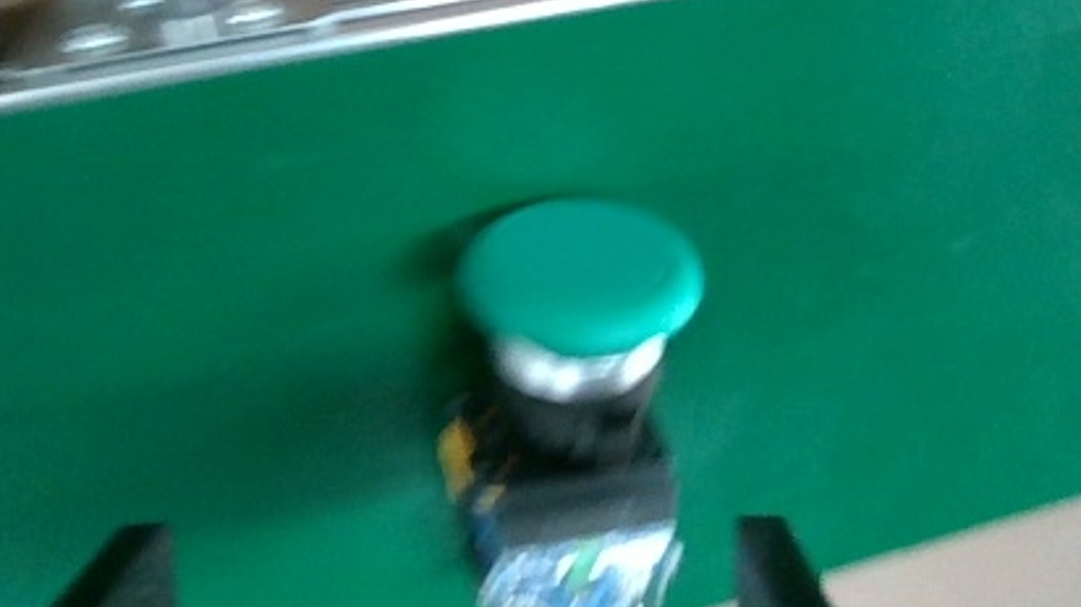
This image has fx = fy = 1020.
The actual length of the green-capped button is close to 4 cm.
